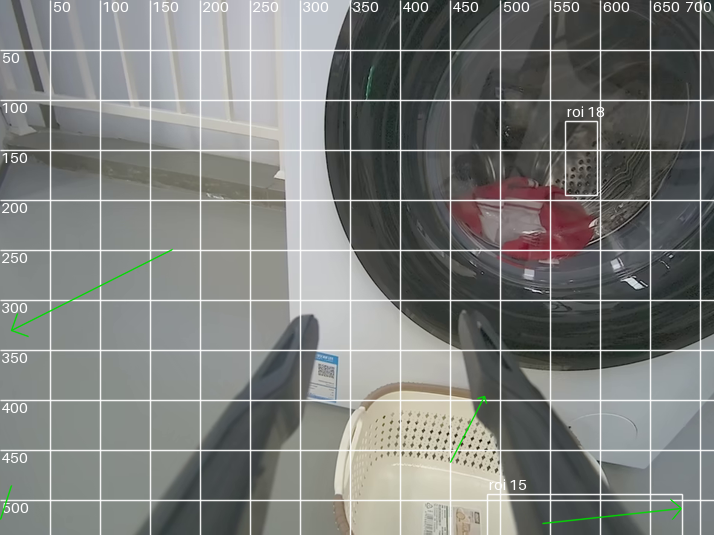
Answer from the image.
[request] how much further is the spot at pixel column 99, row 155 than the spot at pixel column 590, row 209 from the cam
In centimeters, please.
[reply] 76.9
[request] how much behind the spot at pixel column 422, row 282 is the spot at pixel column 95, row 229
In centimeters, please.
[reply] 58.0
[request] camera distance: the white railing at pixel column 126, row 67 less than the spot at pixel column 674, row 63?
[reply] no
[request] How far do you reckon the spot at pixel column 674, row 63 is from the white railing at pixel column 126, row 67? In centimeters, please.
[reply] 128.9
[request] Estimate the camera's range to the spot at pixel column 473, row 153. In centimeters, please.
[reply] 40.6
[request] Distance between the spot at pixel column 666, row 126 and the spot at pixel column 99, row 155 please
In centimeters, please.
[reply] 142.1
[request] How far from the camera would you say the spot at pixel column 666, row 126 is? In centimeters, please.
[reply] 31.3
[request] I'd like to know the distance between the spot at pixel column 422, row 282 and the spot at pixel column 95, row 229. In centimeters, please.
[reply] 94.2
